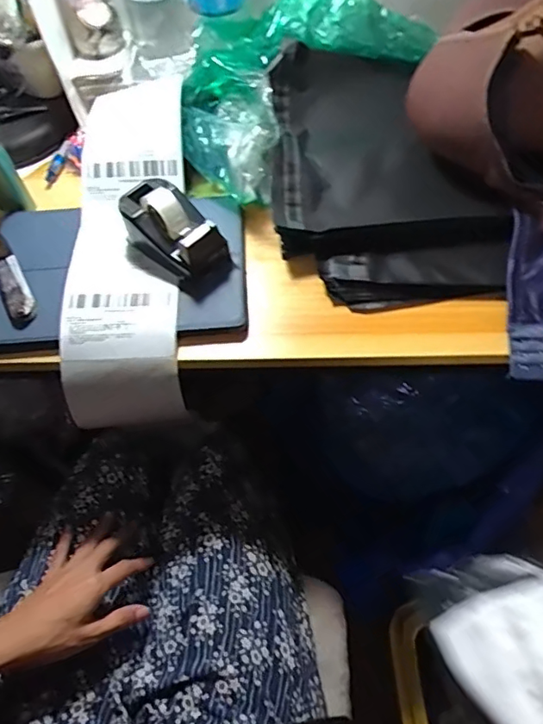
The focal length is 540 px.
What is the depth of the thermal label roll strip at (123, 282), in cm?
52.9
